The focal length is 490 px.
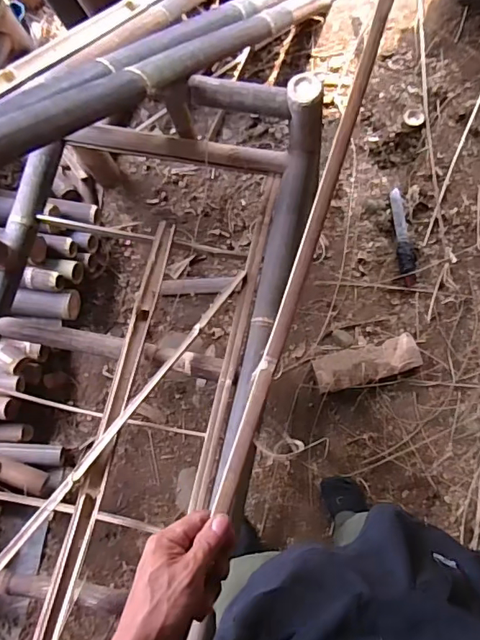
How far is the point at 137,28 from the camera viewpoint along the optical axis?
1198 millimetres

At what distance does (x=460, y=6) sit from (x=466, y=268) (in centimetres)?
82.4

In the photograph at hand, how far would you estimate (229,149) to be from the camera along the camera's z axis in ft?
3.82

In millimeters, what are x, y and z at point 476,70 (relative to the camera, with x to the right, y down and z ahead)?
(714, -743, 1469)

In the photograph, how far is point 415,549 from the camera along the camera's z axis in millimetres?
475

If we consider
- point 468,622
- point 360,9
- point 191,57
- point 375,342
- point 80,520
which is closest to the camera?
point 468,622

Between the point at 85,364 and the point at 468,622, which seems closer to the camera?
the point at 468,622

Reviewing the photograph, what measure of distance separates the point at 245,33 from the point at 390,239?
0.66m

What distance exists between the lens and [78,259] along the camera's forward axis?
55.56 inches

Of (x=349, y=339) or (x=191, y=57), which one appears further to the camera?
(x=349, y=339)

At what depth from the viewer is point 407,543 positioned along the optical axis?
473 millimetres

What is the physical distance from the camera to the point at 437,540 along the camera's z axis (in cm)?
51.3

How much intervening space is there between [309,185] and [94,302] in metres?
0.74

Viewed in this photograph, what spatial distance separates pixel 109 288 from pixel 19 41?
2.070 ft

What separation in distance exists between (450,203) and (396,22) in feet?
2.05

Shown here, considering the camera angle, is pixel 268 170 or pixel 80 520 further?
pixel 268 170

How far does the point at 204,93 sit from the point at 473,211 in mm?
835

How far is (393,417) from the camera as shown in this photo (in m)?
1.27

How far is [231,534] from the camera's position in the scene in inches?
16.51

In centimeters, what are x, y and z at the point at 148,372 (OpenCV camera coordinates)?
(-19.5, 11.8, 106.6)

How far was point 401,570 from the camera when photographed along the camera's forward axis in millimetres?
432

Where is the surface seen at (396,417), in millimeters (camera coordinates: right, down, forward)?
(429, 268, 1275)

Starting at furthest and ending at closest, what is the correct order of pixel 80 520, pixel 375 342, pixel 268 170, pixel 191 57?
pixel 375 342 > pixel 268 170 > pixel 191 57 > pixel 80 520
